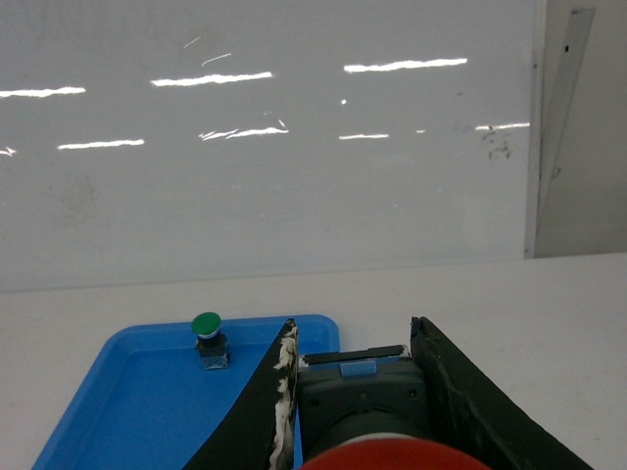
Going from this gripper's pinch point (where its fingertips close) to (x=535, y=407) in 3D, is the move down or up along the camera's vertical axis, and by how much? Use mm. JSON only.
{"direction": "down", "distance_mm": 169}

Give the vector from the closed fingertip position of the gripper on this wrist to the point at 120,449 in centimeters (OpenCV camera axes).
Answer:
(-23.4, 20.4, 33.4)

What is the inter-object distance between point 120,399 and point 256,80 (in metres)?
0.507

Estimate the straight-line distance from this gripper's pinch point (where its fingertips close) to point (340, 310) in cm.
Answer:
52.6

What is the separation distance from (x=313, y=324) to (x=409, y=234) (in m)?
0.270

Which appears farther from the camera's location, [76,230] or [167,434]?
[76,230]

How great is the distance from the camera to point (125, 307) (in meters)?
0.651

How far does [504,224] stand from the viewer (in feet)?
2.350

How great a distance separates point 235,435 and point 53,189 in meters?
0.779

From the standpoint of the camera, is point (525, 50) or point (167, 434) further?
point (525, 50)

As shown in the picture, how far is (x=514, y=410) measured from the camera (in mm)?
69

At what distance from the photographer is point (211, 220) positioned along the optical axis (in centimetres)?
70.3

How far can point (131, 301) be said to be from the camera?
2.186 feet

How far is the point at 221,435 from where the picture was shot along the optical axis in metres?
0.064

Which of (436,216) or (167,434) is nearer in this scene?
(167,434)

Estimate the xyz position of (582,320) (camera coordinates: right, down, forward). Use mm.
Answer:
(380, 111, 577)

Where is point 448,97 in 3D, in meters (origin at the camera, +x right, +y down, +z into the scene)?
(0.207, -0.247, 0.655)

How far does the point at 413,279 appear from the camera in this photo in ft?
2.227

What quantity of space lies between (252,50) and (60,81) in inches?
12.48

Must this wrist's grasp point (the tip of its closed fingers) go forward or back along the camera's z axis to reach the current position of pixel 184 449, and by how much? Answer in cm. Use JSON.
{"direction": "forward", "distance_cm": 33.0}

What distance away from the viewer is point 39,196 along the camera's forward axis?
0.685 metres

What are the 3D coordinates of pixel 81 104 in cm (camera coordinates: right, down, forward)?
(-39.8, -23.3, 64.6)

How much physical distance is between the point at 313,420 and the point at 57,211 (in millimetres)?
774

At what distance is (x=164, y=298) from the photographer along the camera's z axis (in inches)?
26.26

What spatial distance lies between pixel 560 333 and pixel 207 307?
20.90 inches
